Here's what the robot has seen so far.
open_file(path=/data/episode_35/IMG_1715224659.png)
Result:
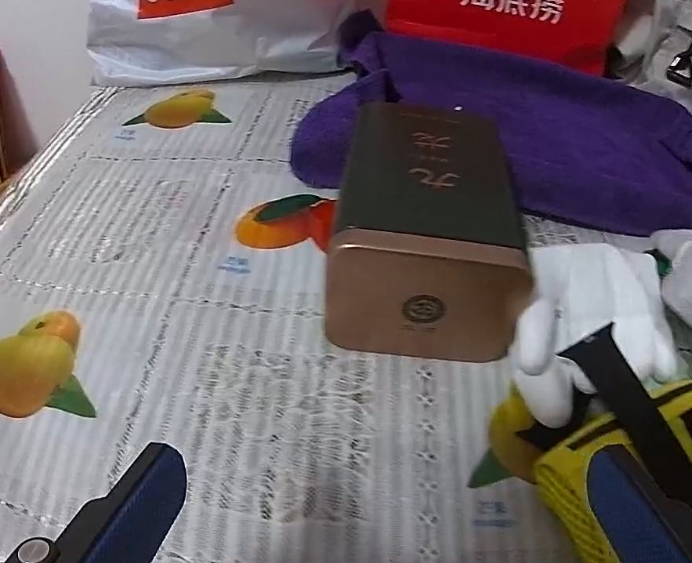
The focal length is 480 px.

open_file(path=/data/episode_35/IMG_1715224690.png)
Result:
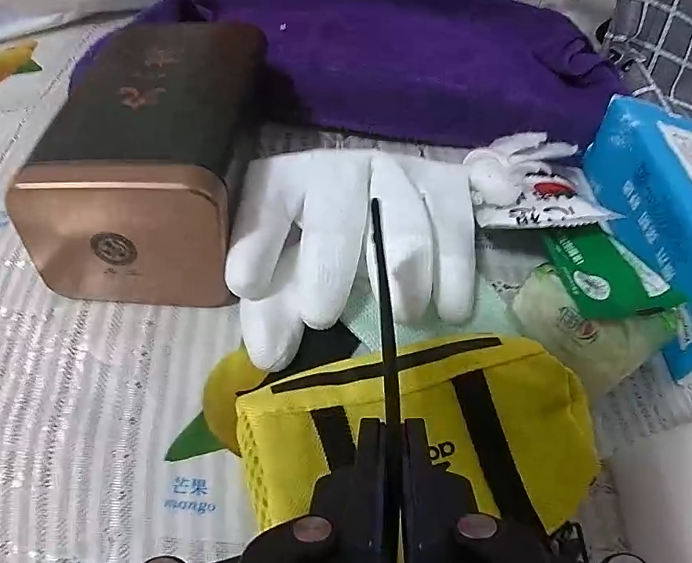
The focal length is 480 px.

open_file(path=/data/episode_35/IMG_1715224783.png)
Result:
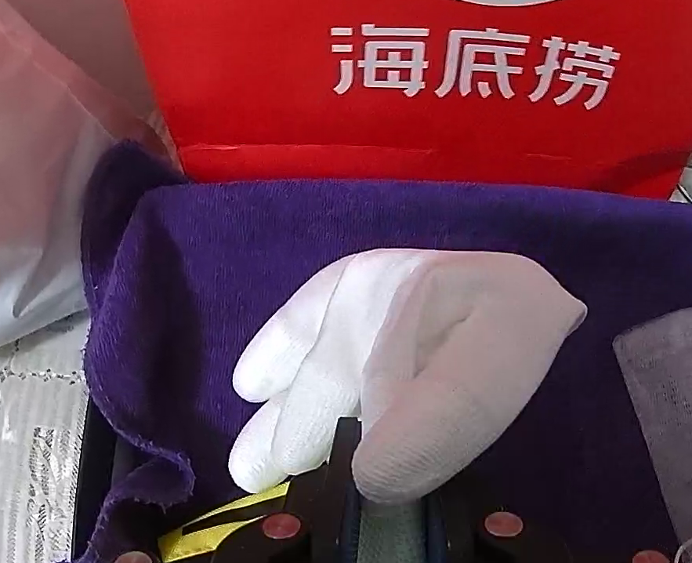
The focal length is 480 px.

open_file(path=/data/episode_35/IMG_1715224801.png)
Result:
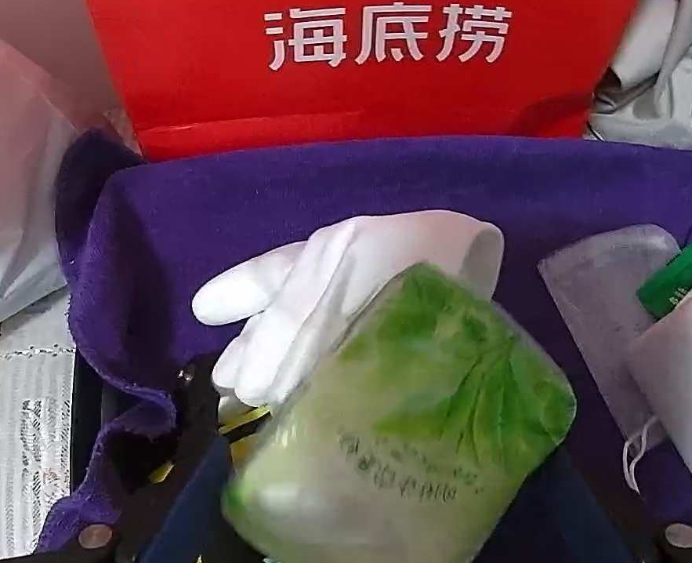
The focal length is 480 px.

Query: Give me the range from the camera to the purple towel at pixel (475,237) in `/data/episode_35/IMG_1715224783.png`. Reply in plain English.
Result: Maybe 7.4 inches.
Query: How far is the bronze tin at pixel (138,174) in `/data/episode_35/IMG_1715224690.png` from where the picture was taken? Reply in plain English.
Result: Depth: 5.4 inches.
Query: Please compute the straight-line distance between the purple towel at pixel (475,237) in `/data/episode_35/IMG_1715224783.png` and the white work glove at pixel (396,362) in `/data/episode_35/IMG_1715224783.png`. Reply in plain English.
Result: It comes to 4.1 inches.
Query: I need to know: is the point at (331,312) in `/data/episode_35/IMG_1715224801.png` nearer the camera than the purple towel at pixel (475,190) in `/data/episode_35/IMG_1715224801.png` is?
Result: yep
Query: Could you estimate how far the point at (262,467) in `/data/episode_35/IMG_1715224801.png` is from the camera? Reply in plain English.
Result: The depth is 3.6 inches.
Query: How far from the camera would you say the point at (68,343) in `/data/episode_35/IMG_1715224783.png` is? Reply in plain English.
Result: I'd estimate 7.4 inches.
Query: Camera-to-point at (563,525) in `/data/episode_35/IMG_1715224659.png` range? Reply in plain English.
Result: It's roughly 6.2 inches from the lens.
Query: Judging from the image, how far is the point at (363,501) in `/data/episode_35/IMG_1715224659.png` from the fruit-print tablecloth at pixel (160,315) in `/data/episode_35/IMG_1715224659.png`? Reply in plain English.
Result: About 5.1 inches apart.
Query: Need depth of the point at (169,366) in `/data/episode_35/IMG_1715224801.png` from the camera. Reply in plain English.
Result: About 7.2 inches.
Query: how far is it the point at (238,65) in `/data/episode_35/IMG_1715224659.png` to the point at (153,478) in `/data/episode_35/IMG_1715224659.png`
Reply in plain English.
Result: Looks like 14.5 inches.
